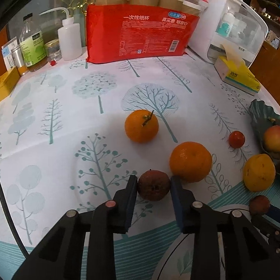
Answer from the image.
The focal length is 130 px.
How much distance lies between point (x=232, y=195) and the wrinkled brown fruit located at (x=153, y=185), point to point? 4.7 inches.
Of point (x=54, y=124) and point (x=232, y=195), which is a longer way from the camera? Point (x=54, y=124).
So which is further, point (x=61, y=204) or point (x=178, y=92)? Point (x=178, y=92).
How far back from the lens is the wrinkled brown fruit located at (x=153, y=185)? 4.3 inches.
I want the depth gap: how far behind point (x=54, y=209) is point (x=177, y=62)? 7.5 inches.
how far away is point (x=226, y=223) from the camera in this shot 2.1 inches.
